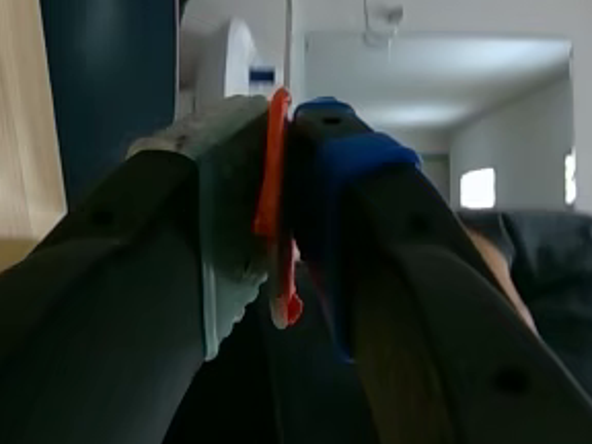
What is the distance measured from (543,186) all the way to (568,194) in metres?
0.142

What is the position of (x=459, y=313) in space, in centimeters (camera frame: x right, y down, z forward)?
(1.5, 0.8, 7.6)

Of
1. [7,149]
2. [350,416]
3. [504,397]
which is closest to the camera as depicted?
[504,397]

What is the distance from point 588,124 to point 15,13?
8.160ft

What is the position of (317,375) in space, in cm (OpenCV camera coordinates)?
(2.8, 18.1, 100.1)

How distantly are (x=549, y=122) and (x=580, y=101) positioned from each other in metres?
0.165

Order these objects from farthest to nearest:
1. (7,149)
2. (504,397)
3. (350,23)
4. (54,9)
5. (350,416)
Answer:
(350,23) > (350,416) > (54,9) > (7,149) > (504,397)

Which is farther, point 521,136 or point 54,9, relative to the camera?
point 521,136

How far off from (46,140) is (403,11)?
7.534 ft

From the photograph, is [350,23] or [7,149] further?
[350,23]

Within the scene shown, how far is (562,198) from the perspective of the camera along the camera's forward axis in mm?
2782

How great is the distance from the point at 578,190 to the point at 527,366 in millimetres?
2758

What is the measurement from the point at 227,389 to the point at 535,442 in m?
0.977

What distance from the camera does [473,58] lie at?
273.1 centimetres

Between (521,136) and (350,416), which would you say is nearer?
(350,416)

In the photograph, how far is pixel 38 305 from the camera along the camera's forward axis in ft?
0.250

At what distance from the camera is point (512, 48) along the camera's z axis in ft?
8.785

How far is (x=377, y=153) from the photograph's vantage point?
105 mm

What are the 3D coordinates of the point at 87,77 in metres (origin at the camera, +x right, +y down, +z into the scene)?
(-0.148, -0.104, 0.579)

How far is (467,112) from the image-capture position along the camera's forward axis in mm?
2992

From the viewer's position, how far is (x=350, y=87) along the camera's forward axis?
2.866m

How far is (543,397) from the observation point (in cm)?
6.7

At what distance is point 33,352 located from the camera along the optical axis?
7.2 centimetres
